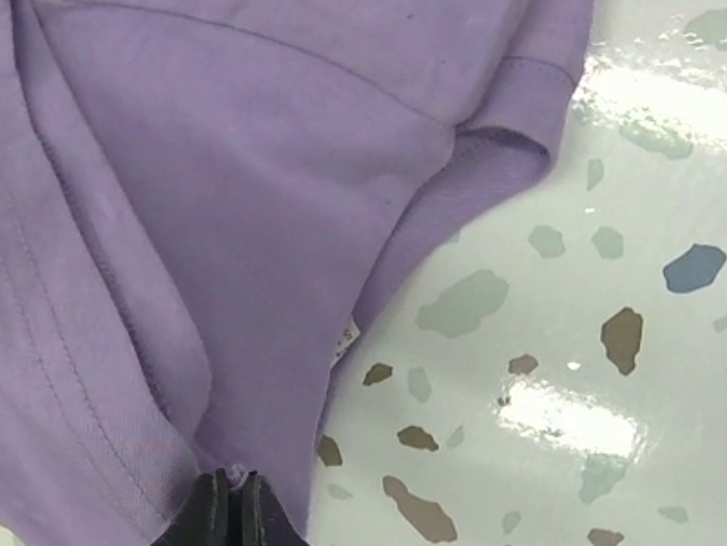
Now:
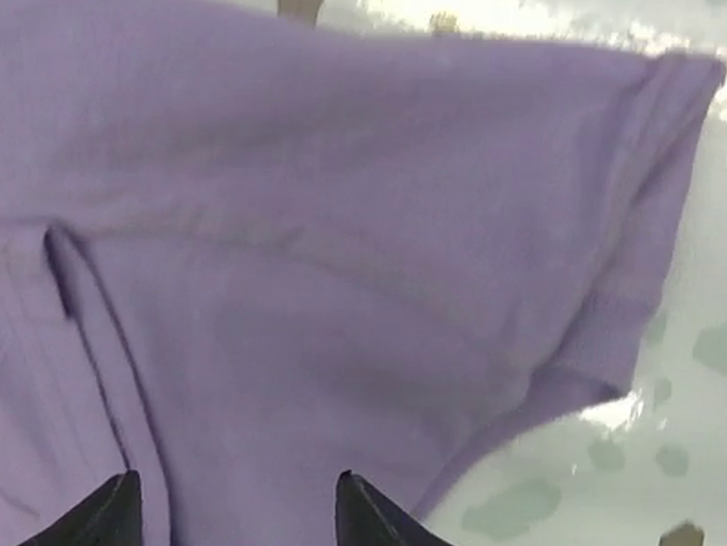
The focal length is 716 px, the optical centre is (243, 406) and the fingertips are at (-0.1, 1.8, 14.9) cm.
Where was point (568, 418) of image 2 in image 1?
[509, 204]
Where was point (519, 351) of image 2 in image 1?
[442, 105]
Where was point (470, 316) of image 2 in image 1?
[399, 76]
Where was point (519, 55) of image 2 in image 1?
out of view
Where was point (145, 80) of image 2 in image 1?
out of view
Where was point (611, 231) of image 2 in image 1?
out of view
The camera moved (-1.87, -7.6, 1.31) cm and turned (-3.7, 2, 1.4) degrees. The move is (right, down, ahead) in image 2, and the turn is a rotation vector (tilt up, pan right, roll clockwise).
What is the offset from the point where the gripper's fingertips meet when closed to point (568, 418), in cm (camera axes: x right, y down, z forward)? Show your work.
Same point in image 1: (509, 204)
Lens distortion: small
Corrected for the turn = (509, 204) rotated by (3.7, -2, -1.4) degrees = (481, 150)
Shift in y = 150 - 418 = -268 px
Pixels from centre = 150 - 406 = -256 px
Depth = (focal length * move down - pixels from centre * move ahead) / shift = (716 * (-7.6) - (-256) * 1.31) / (-268) = (-5441.6 - (-335.36)) / (-268) = -5106.24 / (-268) = 19.1 cm
Right of the camera = (x - centre x) * depth / focal length = (568 - 243) * 19.1 / 716 = 8.7 cm
Down from the camera = (y - centre y) * depth / focal length = (418 - 406) * 19.1 / 716 = 0.3 cm
Offset = (right, down, depth) - fingertips = (8.7, 0.3, 19.1) - (-0.1, 1.8, 14.9) = (8.8, -1.5, 4.2) cm
If I closed now, would that point be between the fingertips? no
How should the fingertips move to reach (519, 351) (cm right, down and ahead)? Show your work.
Same point in image 1: (442, 105)
Lens distortion: small
Corrected for the turn = (442, 105) rotated by (3.7, -2, -1.4) degrees = (413, 47)
Shift in y = 47 - 351 = -304 px
Pixels from centre = 47 - 406 = -359 px
Depth = (focal length * move down - pixels from centre * move ahead) / shift = (716 * (-7.6) - (-359) * 1.31) / (-304) = (-5441.6 - (-470.29)) / (-304) = -4971.31 / (-304) = 16.4 cm
Right of the camera = (x - centre x) * depth / focal length = (519 - 243) * 16.4 / 716 = 6.3 cm
Down from the camera = (y - centre y) * depth / focal length = (351 - 406) * 16.4 / 716 = -1.3 cm
Offset = (right, down, depth) - fingertips = (6.3, -1.3, 16.4) - (-0.1, 1.8, 14.9) = (6.4, -3.1, 1.5) cm
If I closed now, would that point be between the fingertips? no
